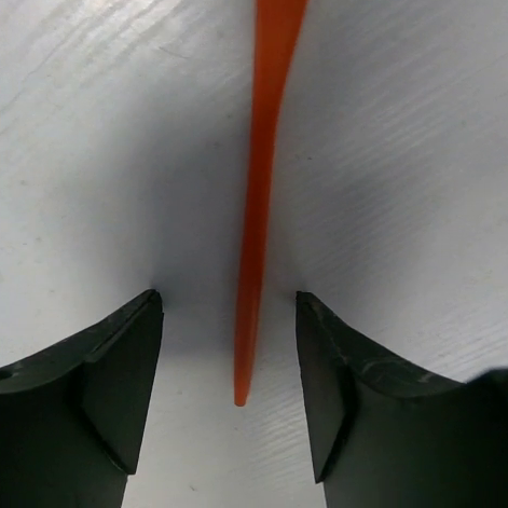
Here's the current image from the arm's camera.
**What distance along the pointing axis separates the jaws from the orange spoon? Report lengths in centimeters. A rough figure will do.**
2

**Operator check: the orange spoon left or right of TCP?**
right

